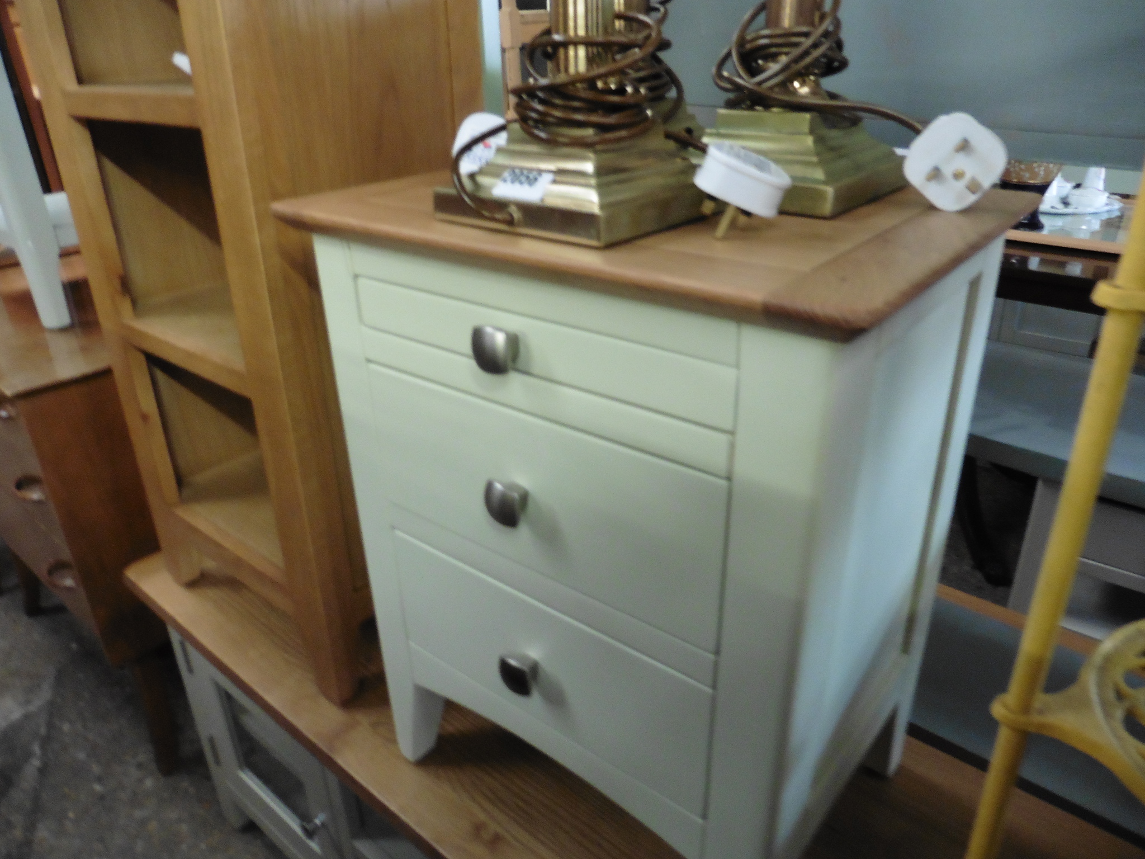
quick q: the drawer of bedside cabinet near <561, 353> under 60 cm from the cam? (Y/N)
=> N
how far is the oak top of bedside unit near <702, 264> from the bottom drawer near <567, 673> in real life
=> The distance is about 36 cm.
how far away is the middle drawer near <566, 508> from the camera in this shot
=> I'd estimate 84 cm.
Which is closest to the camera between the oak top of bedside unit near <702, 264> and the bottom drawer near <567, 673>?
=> The oak top of bedside unit is closest.
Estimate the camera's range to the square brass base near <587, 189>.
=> About 77 cm.
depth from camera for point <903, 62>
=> That's 98 cm.
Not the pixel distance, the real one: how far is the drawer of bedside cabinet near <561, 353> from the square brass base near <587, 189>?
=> It comes to 11 cm.
